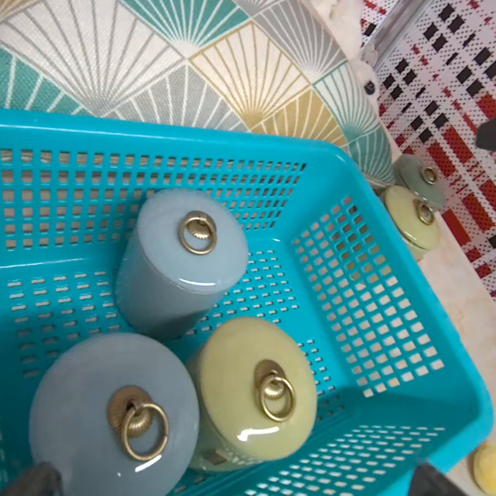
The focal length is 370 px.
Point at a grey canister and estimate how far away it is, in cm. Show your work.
Position in the image: (116, 404)
Edge pixels: (66, 352), (166, 493)
Apparent size = sqrt((166 - 66)^2 + (493 - 352)^2) = 173 px
Real size ≈ 7.8 cm
Distance = focal length * real size / apparent size = 370 * 7.8 / 173 = 16.7 cm
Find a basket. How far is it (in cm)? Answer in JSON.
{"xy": [12, 194], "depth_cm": 23.6}
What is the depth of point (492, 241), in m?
0.644
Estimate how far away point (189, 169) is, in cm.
28.7
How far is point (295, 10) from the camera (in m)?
0.325
